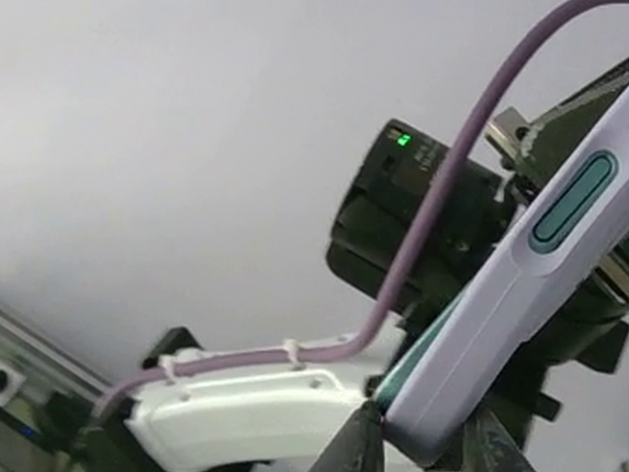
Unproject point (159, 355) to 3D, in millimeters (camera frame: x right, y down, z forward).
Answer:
(-92, 74, 505)

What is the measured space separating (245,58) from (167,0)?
82 millimetres

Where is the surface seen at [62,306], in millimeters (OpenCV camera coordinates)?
(-261, 78, 890)

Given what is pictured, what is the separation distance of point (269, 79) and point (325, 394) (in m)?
0.425

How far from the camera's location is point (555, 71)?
0.690m

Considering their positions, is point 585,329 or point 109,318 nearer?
point 585,329

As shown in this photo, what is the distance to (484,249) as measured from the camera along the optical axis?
12.18 inches

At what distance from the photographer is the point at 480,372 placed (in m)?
0.131

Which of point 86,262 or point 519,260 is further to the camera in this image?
point 86,262

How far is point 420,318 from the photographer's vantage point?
0.336 metres

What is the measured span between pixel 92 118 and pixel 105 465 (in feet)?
1.355

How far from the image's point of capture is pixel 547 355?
31.9 centimetres

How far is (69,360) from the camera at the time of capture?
902 mm

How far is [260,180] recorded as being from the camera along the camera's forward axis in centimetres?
79.0

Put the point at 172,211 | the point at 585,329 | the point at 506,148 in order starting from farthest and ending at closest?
the point at 172,211 → the point at 585,329 → the point at 506,148

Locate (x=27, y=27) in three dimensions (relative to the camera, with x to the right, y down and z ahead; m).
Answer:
(-0.256, -0.186, 0.799)

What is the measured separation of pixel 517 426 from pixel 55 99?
2.035 ft

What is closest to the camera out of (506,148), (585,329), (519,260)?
(519,260)

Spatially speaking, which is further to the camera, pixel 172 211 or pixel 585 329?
pixel 172 211

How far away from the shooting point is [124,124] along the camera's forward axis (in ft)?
2.648

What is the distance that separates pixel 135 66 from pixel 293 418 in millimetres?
470

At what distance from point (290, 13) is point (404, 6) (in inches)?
3.94

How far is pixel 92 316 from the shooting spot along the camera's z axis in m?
0.887
